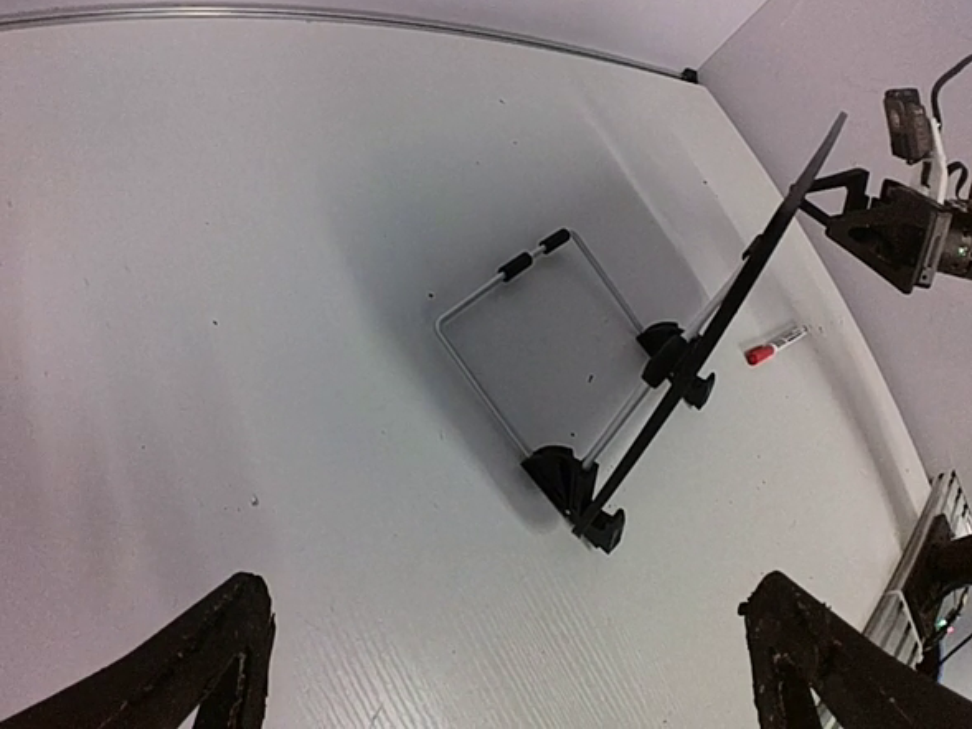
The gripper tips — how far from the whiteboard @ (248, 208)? Straight-line range from the fingertips to the whiteboard @ (248, 208): 29.6 centimetres.
